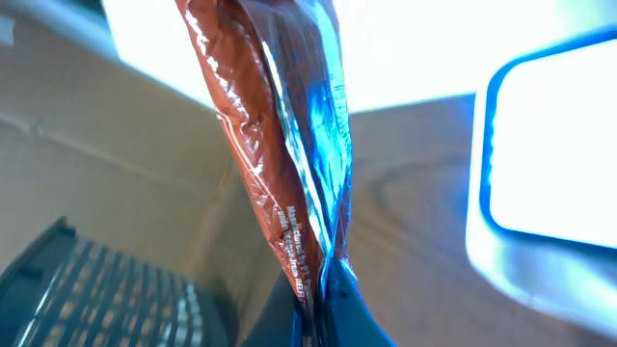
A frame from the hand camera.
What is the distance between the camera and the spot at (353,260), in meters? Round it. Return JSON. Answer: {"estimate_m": 0.31}
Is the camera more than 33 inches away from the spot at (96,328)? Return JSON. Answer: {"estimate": false}
